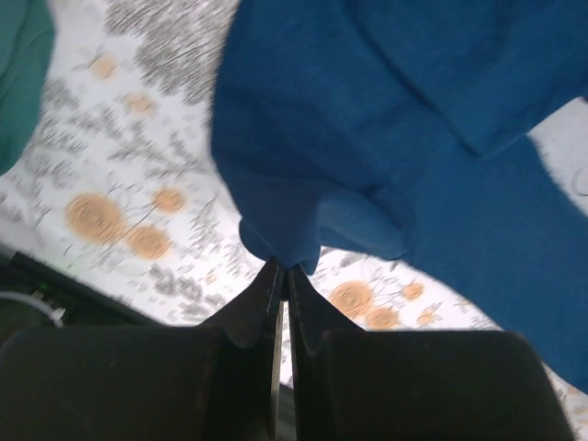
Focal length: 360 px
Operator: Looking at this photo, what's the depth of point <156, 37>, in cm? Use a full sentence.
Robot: The camera is separated from point <156, 37> by 21.2 centimetres.
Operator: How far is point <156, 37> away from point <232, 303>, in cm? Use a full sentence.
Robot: From point <156, 37> to point <232, 303> it is 18.8 centimetres.
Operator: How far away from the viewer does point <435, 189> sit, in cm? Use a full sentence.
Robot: The camera is separated from point <435, 189> by 27.0 centimetres.
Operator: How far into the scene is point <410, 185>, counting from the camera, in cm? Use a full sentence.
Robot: The estimated depth of point <410, 185> from the camera is 26.5 centimetres.
